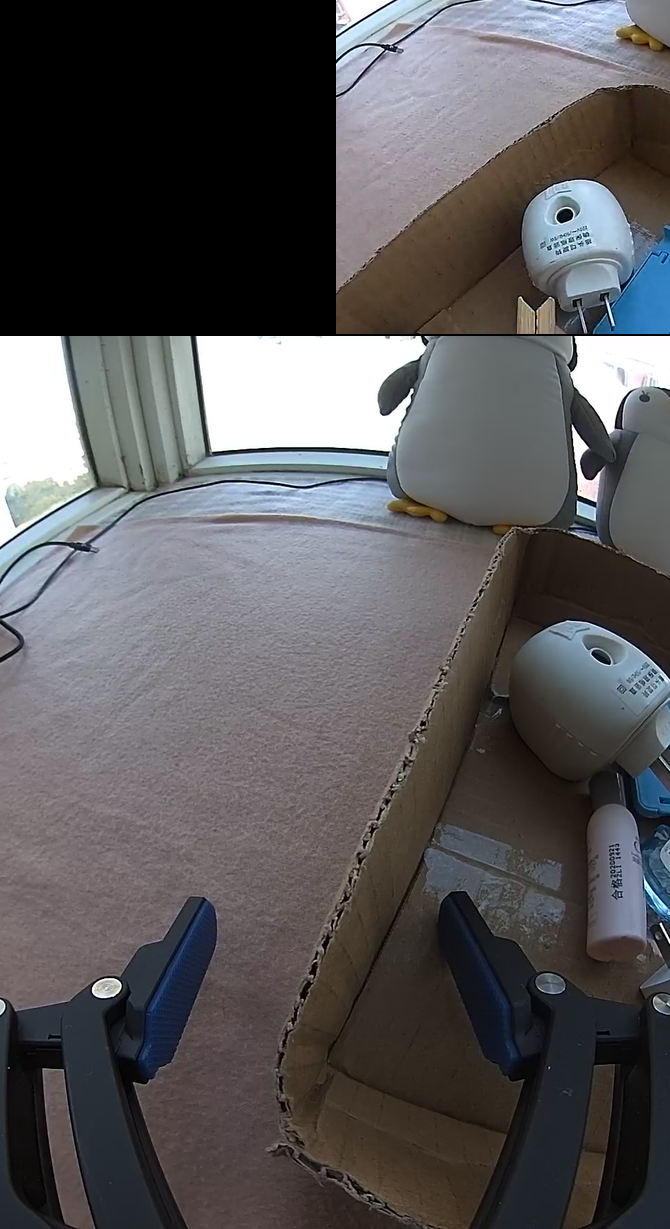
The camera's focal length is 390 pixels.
Operator: Which is nearer to us in this shot, pixel (537, 141) or pixel (653, 39)? Tell me briefly.
Robot: Going with pixel (537, 141).
Operator: How far is pixel (418, 293) from me, looking through this camera? Tell me briefly.
Robot: Roughly 0.204 meters from the viewpoint.
Operator: How far into the scene is pixel (493, 133), counting from the camera? Answer in a sentence.
Robot: Its depth is about 0.326 meters.
Operator: If you measured from the camera, would pixel (354, 213) or pixel (591, 145) be closer? Answer in a sentence.
Robot: The closer one is pixel (591, 145).
Operator: How long would a straight line from pixel (653, 39) to pixel (418, 293) be? Answer in a sentence.
Robot: I get 0.328 meters.
